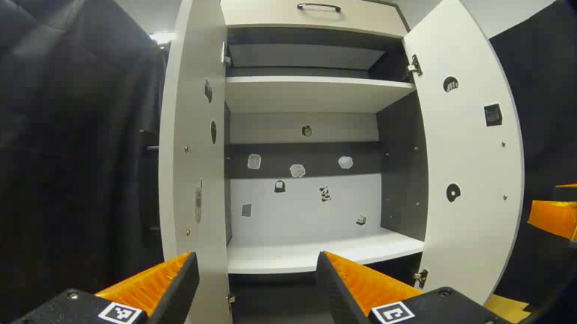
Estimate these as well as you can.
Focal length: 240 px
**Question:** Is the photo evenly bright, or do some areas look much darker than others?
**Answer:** Some areas are much darker, with the left side almost black.

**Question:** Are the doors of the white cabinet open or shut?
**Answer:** Open

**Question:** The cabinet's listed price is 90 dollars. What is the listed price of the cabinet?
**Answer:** The cabinet's listed price is 90 dollars.

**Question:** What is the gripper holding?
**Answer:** Nothing

**Question:** Is it the case that the open shoe cabinet at pixel 303,124 is closer to the camera than the dark handle at pixel 318,7?
**Answer:** no

